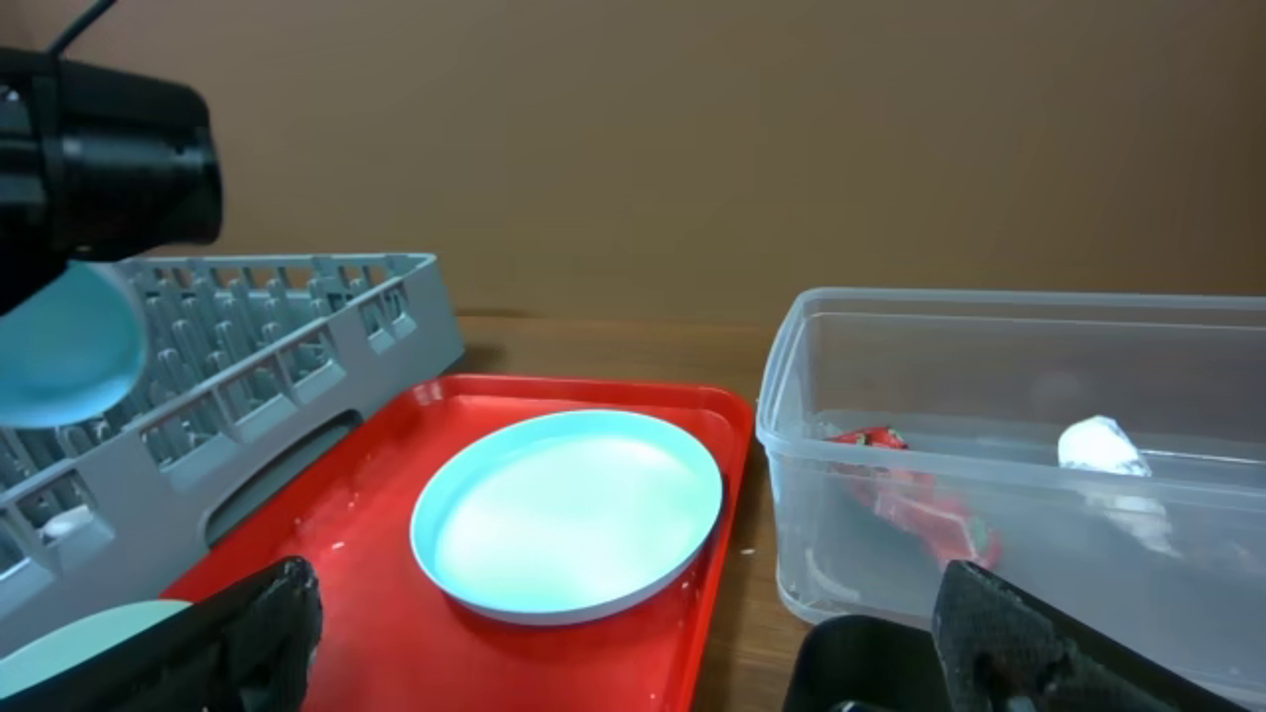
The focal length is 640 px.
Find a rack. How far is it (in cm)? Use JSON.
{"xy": [277, 366], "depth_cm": 44.3}
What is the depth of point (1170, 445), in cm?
37.4
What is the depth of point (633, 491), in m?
0.407
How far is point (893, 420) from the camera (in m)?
0.431
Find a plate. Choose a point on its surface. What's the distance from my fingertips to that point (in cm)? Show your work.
Where the fingertips would meet: pixel (625, 589), depth ≈ 9.5 cm
Plate: pixel (568, 509), depth ≈ 39.9 cm
Ahead = object depth − fingertip depth = 39.9 − 9.5 = 30.4 cm
Right of the fingertips ≈ -3.6 cm
Down from the fingertips ≈ 6.2 cm
Straight-line distance = √(ahead² + right² + down²) = √(30.4² + (-3.6)² + 6.2²) = 31.2 cm
